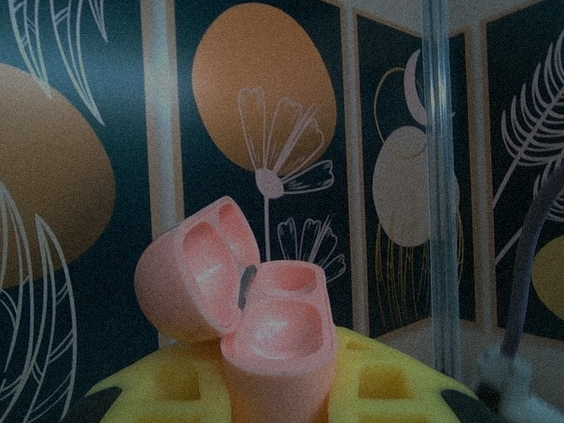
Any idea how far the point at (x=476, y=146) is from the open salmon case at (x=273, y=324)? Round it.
81 cm.
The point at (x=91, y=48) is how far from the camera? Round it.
41 cm.
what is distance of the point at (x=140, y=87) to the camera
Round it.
45 cm.
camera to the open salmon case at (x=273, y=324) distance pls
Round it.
7 cm.
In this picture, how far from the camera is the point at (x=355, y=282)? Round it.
67 cm.
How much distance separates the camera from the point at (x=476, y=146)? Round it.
76 cm.
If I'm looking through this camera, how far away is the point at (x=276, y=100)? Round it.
57 cm.
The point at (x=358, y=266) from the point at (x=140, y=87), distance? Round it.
46 cm.
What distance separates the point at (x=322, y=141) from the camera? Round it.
63 cm.
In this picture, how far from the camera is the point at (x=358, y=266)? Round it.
68 cm.
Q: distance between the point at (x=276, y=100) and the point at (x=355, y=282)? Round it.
34 cm.
